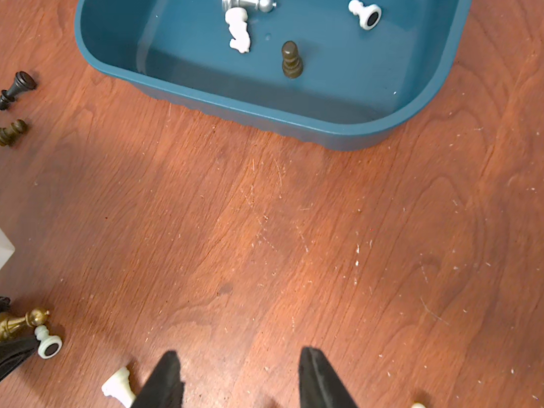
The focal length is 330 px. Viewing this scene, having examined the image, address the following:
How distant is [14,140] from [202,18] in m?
0.213

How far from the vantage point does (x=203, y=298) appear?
0.239 metres

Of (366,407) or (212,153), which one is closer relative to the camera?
(366,407)

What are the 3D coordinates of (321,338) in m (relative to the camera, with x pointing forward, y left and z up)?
(0.220, -0.030, -0.079)

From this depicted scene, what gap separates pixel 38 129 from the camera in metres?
0.297

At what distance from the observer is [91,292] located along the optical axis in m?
0.257

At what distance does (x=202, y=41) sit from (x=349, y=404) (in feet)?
0.872

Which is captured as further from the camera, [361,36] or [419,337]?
[361,36]

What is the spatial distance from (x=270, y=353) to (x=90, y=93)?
258 mm

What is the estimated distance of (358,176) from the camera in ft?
0.762

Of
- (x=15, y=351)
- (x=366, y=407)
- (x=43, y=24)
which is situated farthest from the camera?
(x=43, y=24)

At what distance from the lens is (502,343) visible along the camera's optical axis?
0.667 feet

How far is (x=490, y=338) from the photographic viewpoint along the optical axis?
0.671 ft

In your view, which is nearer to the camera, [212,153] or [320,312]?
[320,312]

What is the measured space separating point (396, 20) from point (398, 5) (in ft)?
0.036

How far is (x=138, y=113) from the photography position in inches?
10.90

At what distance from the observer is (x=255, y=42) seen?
0.259m

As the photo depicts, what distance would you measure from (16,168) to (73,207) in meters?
0.081

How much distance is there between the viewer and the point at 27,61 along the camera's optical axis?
1.036ft

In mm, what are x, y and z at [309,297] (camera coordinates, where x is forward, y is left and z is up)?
(226, -23, -56)

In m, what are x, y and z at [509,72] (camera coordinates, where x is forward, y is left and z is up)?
(0.226, -0.153, 0.081)

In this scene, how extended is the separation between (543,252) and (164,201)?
0.248 meters

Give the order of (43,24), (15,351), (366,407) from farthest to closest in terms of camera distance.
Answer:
(43,24) > (15,351) > (366,407)
